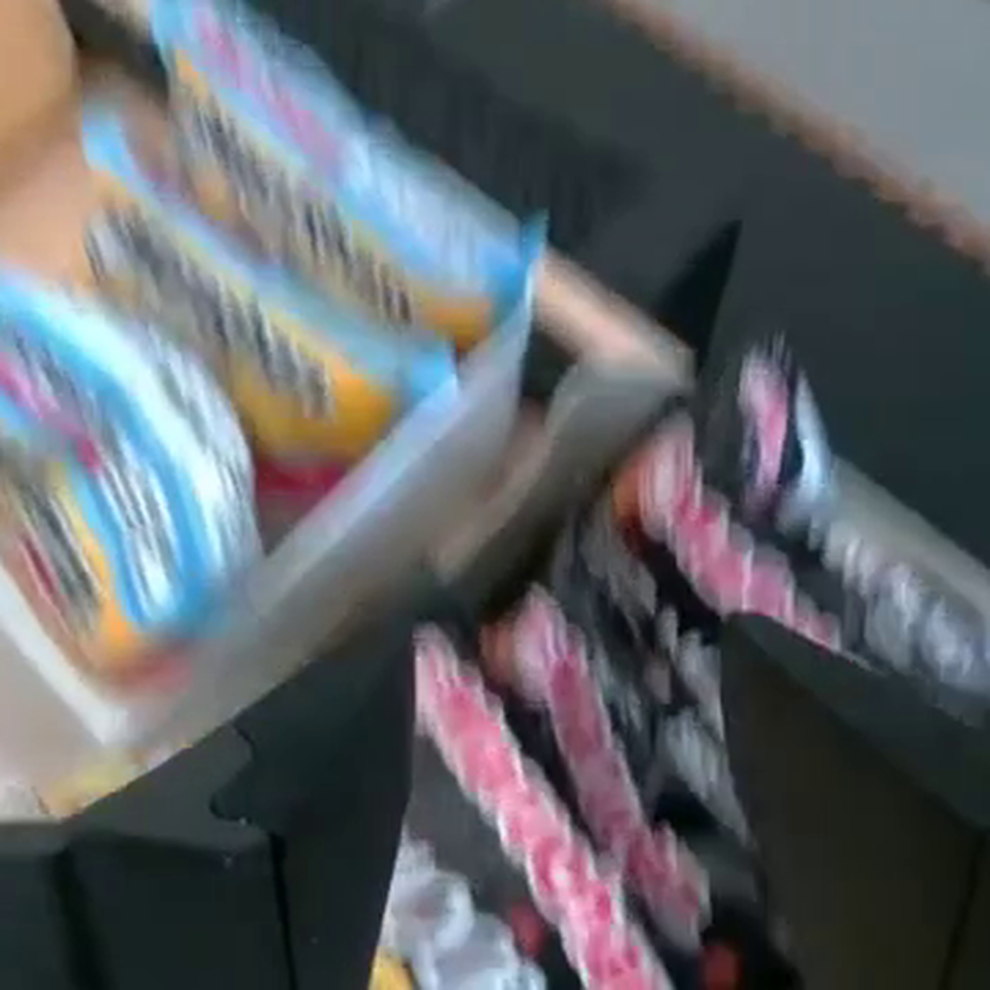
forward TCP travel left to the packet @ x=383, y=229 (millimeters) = 141
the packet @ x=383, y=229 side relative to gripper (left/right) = left
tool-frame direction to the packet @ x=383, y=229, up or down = up
